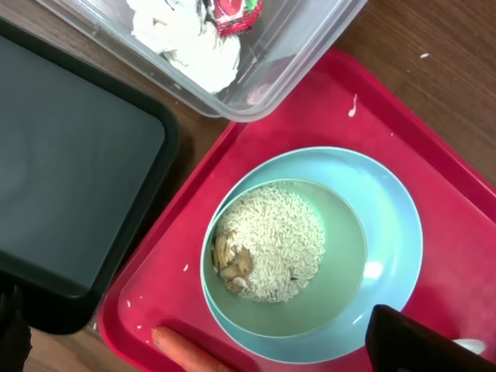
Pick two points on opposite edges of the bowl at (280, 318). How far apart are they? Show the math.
Real span ≈ 12.2 cm
Opposite edges: (283, 179), (283, 336)
Span in pixels = 336 - 179 = 157 px
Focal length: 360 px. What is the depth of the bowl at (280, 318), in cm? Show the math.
Depth = focal length · real span / span in pixels = 360 · 12.2 / 157 = 28.0 cm
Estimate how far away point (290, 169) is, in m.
0.28
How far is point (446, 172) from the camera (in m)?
0.30
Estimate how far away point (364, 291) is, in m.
0.31
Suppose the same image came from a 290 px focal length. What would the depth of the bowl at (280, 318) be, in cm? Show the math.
Depth = focal length · real span / span in pixels = 290 · 12.2 / 157 = 22.5 cm
